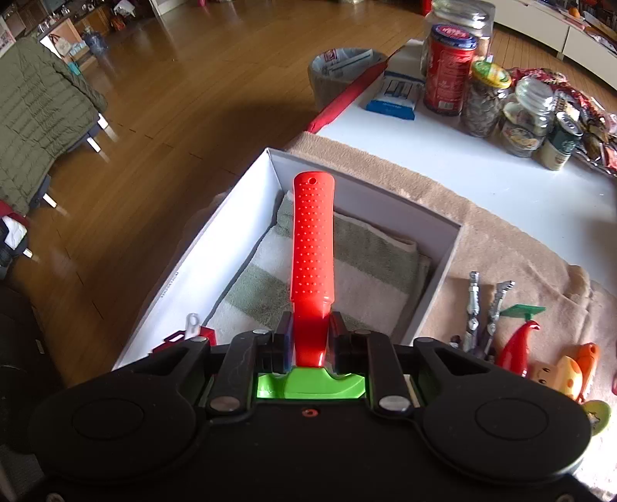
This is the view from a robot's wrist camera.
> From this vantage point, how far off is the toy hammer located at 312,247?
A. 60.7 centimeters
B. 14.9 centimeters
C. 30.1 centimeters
B
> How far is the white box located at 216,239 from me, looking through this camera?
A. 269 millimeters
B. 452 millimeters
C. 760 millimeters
A
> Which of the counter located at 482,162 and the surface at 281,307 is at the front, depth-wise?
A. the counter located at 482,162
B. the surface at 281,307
B
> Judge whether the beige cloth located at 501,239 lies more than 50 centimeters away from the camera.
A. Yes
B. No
B
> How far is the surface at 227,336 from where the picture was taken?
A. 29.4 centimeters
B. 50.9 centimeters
A
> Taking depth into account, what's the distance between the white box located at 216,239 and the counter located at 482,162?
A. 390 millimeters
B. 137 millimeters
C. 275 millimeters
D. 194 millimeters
A
